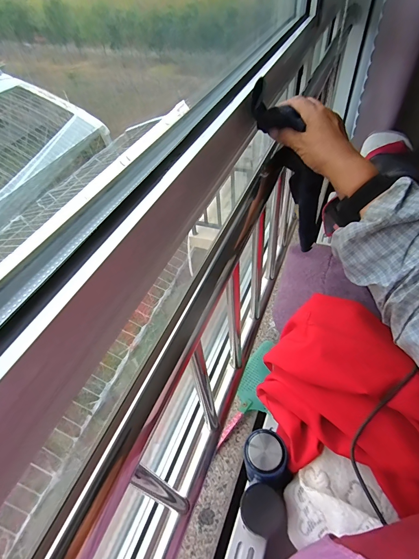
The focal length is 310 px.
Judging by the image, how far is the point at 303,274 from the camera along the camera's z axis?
63.4 centimetres

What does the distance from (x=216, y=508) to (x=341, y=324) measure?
0.43m

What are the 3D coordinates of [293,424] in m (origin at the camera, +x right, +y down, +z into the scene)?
(0.129, 0.222, 0.468)

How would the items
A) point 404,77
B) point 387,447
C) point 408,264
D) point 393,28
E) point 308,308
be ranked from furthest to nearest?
point 404,77
point 393,28
point 308,308
point 387,447
point 408,264

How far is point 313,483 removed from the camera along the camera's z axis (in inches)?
16.83

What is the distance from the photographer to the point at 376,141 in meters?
1.00

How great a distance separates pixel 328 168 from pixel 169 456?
59.4 centimetres

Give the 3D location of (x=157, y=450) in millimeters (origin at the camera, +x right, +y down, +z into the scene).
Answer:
(-108, 358, 639)

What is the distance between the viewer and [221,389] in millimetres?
617

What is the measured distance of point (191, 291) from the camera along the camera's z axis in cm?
32.3

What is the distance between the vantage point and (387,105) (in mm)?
1060

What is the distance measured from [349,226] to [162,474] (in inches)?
21.77

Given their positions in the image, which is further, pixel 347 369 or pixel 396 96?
pixel 396 96

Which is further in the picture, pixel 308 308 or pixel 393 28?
pixel 393 28

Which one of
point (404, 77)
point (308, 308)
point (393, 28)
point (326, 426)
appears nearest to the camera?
point (326, 426)

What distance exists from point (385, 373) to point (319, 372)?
0.09 metres

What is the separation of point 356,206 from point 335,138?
0.291 feet

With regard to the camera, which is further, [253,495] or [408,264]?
[253,495]

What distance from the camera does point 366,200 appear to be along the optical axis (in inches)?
14.11

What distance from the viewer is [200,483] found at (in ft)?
1.69

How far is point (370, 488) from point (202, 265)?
1.281ft

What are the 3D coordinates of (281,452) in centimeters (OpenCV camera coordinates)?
(10.3, 24.7, 43.7)

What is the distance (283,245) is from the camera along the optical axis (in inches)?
34.01
